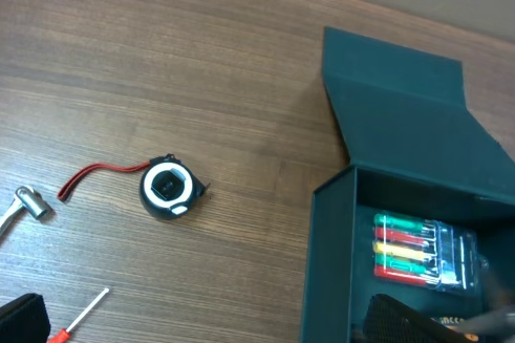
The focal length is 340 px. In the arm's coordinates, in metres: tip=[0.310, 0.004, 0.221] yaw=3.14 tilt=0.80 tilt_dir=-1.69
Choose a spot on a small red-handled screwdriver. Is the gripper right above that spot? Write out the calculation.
Small red-handled screwdriver: pixel (56, 342)
Where the gripper would land: (175, 309)
Error right in the image ~ -0.100 m
Error up in the image ~ -0.028 m
Image right, in the arm's axes = (cos(yaw), sin(yaw)) = (cos(3.14), sin(3.14)) = (-1.000, 0.002)
Image up, in the arm's axes = (-sin(yaw), cos(yaw)) = (-0.002, -1.000)
Move = error right * image right + error up * image up = -0.100 * (-1.000, 0.002) + (-0.028) * (-0.002, -1.000) = (0.100, 0.028) m
Goal = tip + move = (0.310, 0.004) + (0.100, 0.028) = (0.410, 0.032) m
Distance to move = sqrt(0.100**2 + 0.028**2) = 0.104 m
Lined up (within 0.02 m)? 0.104 >= 0.02, so no
